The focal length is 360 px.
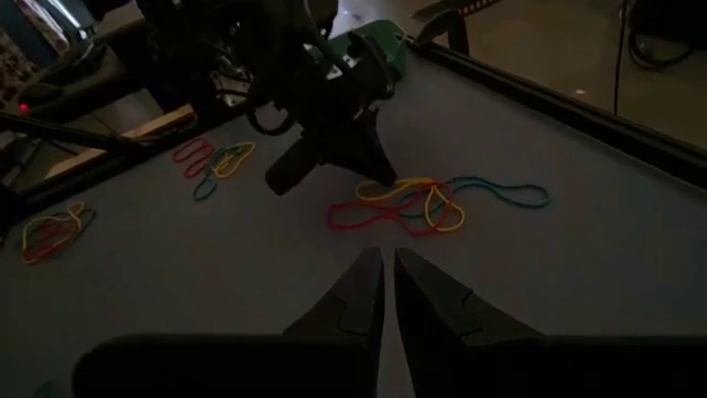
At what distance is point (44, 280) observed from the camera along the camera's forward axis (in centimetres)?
44.8

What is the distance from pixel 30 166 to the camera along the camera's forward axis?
2.80 metres

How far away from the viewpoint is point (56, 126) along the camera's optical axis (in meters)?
0.55

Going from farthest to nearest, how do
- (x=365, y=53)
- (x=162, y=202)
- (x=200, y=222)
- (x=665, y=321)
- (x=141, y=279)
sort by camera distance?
(x=162, y=202)
(x=200, y=222)
(x=141, y=279)
(x=365, y=53)
(x=665, y=321)

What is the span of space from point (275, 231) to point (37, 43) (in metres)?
4.89

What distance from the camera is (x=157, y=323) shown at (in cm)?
34.3

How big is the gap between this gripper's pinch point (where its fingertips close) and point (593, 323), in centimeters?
20.3

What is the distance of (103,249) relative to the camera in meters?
0.46

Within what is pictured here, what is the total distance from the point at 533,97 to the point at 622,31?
1.96 m

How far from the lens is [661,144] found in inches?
12.36

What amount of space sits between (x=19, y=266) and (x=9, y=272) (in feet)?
0.04

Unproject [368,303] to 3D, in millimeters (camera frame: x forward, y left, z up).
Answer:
(71, -2, -20)

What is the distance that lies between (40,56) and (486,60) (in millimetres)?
4406

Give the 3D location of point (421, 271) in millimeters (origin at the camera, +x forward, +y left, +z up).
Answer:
(88, -16, -17)

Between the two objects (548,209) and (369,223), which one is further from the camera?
(369,223)

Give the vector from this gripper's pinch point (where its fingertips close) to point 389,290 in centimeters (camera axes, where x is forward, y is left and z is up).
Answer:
(18.8, -1.7, -5.4)

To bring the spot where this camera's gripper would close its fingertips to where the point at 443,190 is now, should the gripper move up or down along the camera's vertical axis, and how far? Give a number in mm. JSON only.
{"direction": "up", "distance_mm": 30}

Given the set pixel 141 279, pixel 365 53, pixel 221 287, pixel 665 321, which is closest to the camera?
pixel 665 321

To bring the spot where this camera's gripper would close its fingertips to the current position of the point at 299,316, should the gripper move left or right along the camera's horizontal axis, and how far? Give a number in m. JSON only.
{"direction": "left", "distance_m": 0.058}

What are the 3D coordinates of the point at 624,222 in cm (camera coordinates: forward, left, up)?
(28.1, -21.2, -1.7)

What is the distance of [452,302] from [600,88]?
2240 millimetres

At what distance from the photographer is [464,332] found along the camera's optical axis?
6.0cm

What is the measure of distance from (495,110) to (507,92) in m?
0.04

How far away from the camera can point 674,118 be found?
1.50 m

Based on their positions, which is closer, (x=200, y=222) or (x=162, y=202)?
(x=200, y=222)

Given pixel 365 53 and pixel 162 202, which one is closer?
pixel 365 53

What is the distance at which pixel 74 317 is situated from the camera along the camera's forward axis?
38.3 cm
